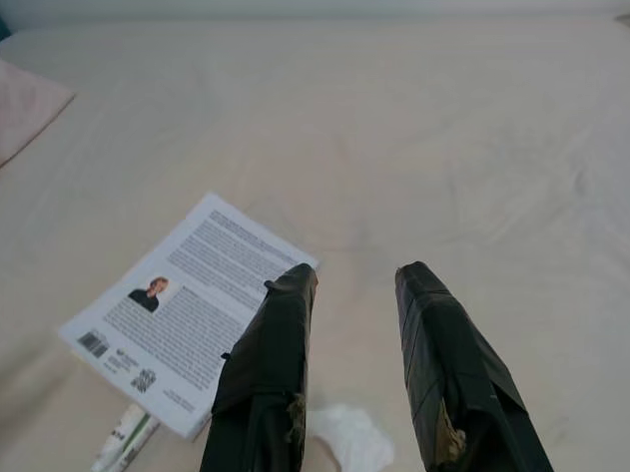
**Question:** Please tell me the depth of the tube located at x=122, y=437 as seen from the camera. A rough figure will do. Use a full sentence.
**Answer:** The camera depth at the tube located at x=122, y=437 is 316 millimeters.

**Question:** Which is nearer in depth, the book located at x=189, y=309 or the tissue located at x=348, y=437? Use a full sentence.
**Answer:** Comparing the book located at x=189, y=309 and the tissue located at x=348, y=437, the smaller distance from the camera belongs to the tissue.

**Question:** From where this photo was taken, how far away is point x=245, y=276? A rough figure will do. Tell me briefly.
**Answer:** The range from the camera to point x=245, y=276 is 393 millimeters.

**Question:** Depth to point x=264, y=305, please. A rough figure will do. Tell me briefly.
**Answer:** The image puts point x=264, y=305 at a depth of 80 millimeters.

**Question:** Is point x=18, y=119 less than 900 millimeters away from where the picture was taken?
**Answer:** Yes.

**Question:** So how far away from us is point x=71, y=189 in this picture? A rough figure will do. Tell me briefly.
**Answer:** Point x=71, y=189 sits 535 millimeters from the camera.

